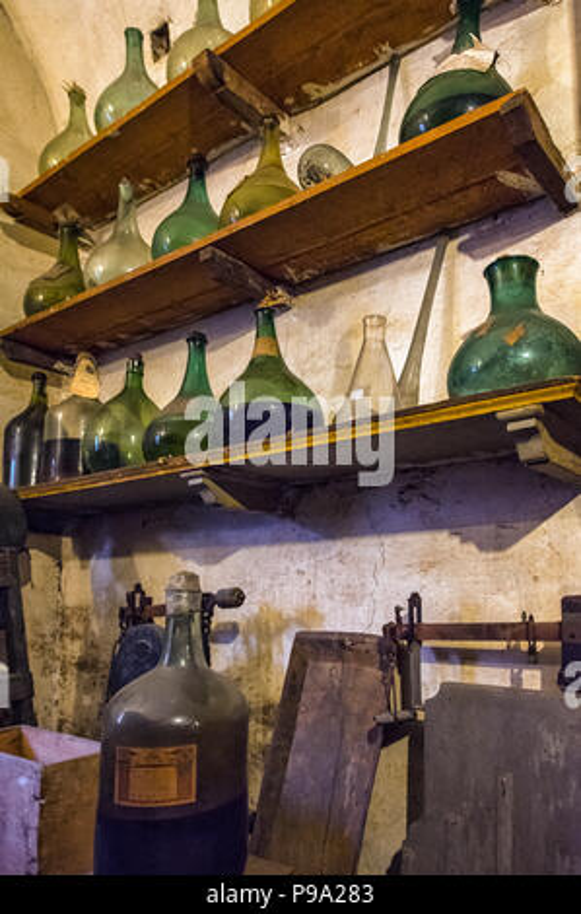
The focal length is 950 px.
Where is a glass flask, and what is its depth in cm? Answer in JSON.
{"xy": [173, 759], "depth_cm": 160.0}
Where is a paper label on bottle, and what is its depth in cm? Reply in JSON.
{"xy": [156, 776], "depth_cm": 159.1}
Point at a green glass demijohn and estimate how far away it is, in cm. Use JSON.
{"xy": [267, 391], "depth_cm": 205.9}
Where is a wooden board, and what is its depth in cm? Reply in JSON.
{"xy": [323, 755], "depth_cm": 190.7}
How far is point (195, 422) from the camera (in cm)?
221.0
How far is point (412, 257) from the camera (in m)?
2.127
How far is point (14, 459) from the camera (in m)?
2.654
